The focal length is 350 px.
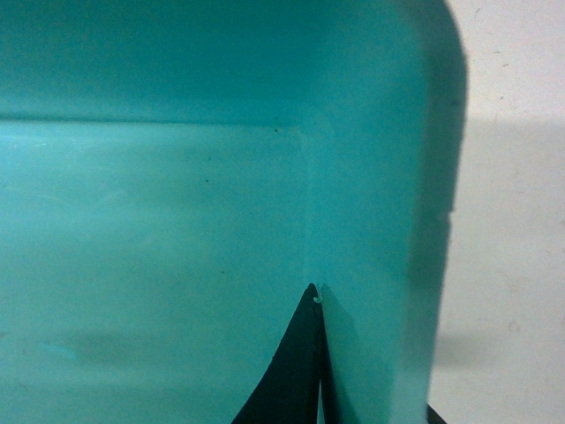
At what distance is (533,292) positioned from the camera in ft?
0.441

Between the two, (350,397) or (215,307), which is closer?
(350,397)

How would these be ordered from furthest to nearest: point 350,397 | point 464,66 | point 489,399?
point 489,399
point 464,66
point 350,397

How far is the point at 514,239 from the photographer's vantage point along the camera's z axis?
0.429 ft

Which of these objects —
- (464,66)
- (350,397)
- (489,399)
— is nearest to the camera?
(350,397)

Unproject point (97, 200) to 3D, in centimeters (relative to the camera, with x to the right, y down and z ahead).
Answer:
(-7.1, -0.7, 13.1)

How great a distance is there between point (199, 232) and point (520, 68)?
12.6 centimetres

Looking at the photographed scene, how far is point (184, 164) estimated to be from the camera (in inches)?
5.04

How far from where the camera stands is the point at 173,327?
0.139 meters

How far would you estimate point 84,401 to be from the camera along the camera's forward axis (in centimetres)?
14.7

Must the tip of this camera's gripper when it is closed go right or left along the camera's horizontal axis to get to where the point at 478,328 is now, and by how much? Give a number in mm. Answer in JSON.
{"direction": "right", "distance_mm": 65}

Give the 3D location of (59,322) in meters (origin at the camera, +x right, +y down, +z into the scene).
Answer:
(-0.092, 0.042, 0.141)

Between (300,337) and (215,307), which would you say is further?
(215,307)

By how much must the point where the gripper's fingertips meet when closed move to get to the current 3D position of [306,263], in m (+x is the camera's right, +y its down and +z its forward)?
(-0.002, -0.007, 0.028)

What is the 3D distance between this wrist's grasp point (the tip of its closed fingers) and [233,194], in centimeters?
5.1

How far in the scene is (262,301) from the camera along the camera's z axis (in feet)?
0.441

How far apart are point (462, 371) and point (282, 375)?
0.350 ft

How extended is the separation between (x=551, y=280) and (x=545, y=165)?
0.144 ft

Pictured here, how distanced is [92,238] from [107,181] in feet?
0.075

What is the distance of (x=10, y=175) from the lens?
130mm

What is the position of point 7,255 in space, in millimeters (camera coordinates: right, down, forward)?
(-108, 14, 135)

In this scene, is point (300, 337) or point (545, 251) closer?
point (300, 337)

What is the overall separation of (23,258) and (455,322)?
0.554 feet

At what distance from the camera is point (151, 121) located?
0.127 metres

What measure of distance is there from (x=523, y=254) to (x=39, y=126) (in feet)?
0.608

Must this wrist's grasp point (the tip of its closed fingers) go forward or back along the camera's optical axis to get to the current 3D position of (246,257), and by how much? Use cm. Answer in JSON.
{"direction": "forward", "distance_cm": 3.1}

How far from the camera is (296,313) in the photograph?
86 mm
